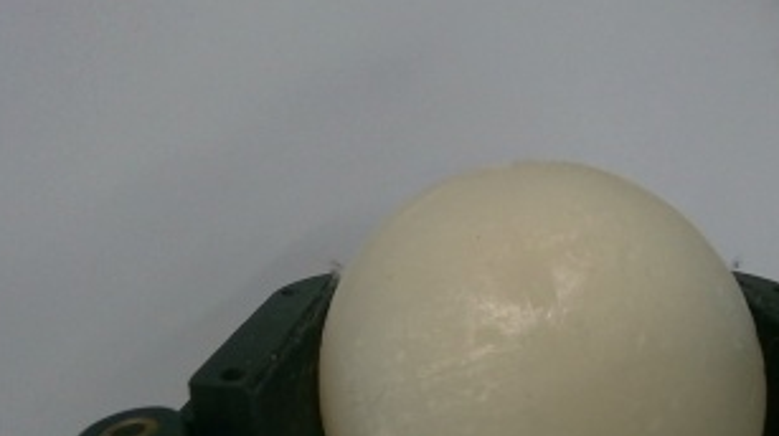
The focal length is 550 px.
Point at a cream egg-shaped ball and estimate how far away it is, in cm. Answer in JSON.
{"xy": [541, 371], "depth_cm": 6.8}
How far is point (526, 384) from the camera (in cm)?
6.8
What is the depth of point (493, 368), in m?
0.07
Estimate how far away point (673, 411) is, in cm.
6.9
